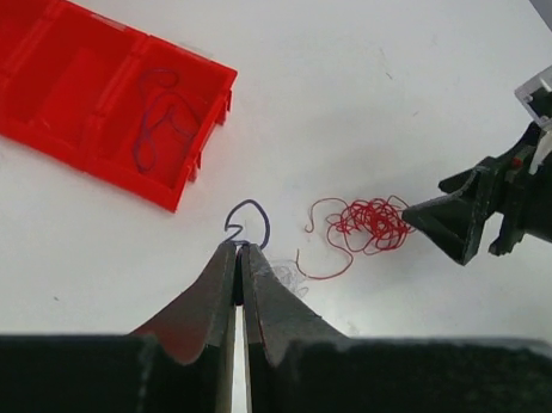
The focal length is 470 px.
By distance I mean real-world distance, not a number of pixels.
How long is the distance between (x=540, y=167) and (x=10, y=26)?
649mm

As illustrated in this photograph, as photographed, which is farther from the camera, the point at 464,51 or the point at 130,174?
the point at 464,51

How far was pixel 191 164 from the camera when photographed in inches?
20.36

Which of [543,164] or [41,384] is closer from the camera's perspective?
[41,384]

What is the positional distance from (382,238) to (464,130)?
206mm

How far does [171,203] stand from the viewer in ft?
1.761

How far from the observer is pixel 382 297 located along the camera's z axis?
1.879 feet

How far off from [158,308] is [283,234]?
173 millimetres

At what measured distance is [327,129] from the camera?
2.091 ft

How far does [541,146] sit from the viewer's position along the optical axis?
38.5 cm

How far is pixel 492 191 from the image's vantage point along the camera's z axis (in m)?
0.396

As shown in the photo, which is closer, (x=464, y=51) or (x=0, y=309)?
(x=0, y=309)

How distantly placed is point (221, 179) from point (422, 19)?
40.8 cm

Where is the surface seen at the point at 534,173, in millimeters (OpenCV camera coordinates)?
(215, -27, 402)

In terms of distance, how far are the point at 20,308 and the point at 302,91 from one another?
448 millimetres

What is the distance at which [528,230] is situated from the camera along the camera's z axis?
1.389 ft

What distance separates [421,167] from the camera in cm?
63.8

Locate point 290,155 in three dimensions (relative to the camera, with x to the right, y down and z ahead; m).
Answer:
(0.019, -0.066, 0.617)

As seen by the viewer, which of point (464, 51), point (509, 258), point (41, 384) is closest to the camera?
point (41, 384)

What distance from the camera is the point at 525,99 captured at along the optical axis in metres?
0.365

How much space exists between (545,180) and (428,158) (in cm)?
24.4

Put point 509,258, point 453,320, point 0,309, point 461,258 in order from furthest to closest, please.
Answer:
1. point 509,258
2. point 453,320
3. point 0,309
4. point 461,258

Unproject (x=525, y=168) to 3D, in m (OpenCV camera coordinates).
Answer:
(0.202, -0.031, 0.393)
